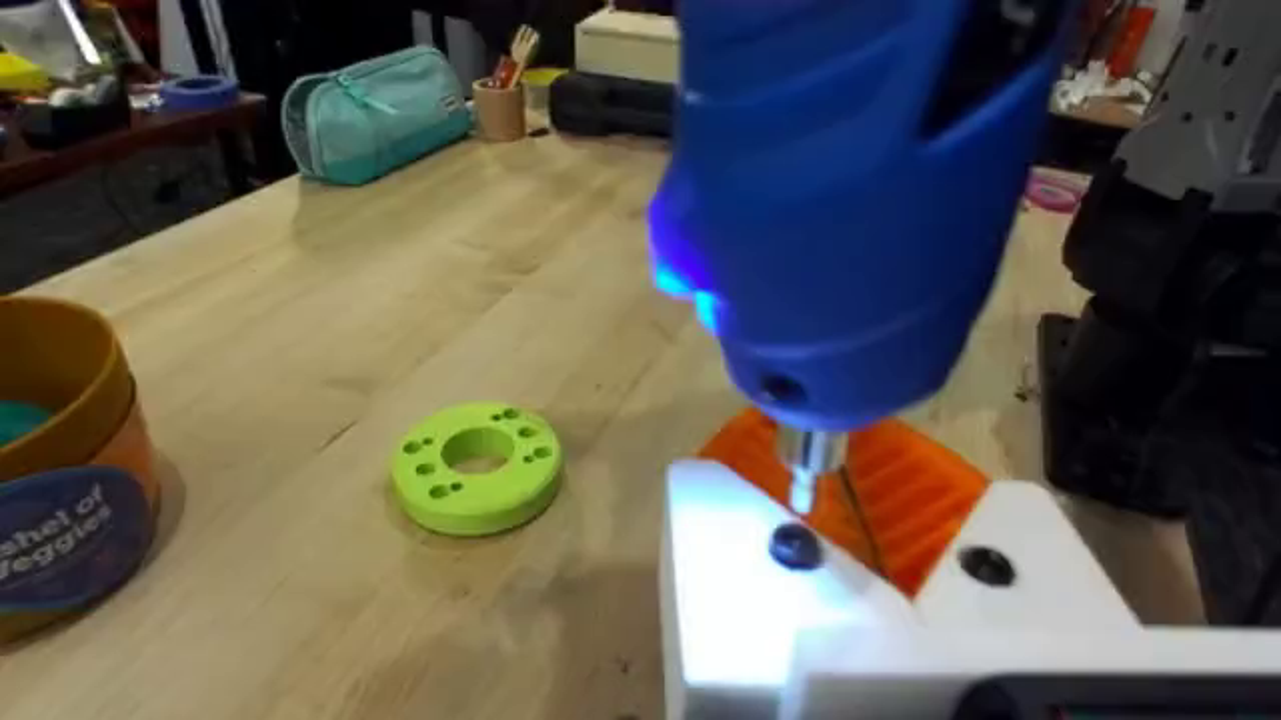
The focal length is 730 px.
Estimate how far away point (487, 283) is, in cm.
58.4
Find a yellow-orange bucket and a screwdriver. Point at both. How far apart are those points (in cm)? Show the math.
Yellow-orange bucket: at (61, 481), depth ≈ 28.7 cm
Screwdriver: at (841, 183), depth ≈ 9.3 cm
Difference in the image plane ≈ 26.2 cm
Depth difference = 28.7 − 9.3 = 19.4 cm
Straight-line distance = √(difference in the image plane² + depth difference²) = √(26.2² + 19.4²) = 32.6 cm
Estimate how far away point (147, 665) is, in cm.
30.5
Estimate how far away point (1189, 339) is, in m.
0.40
